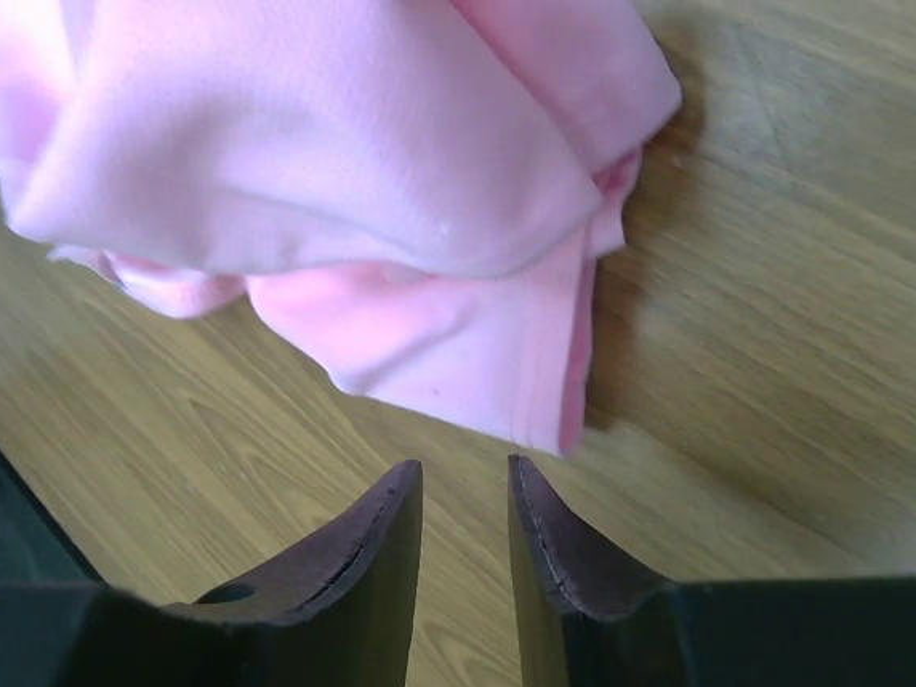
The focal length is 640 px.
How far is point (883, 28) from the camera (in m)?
0.132
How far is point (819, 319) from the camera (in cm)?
15.1
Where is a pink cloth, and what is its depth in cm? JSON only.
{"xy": [324, 160], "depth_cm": 10.7}
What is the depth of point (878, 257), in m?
0.142
